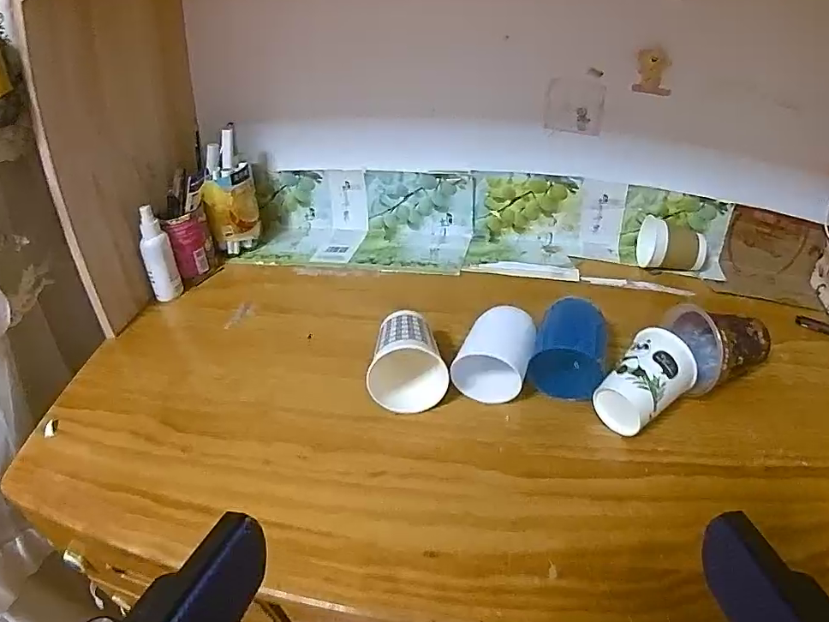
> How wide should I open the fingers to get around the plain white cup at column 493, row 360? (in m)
0.063 metres
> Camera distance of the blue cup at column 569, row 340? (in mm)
476 millimetres
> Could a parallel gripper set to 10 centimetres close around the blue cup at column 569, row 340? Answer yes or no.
yes
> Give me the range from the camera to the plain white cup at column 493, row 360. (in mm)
480 millimetres
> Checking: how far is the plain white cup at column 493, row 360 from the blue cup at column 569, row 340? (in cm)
7.2 centimetres
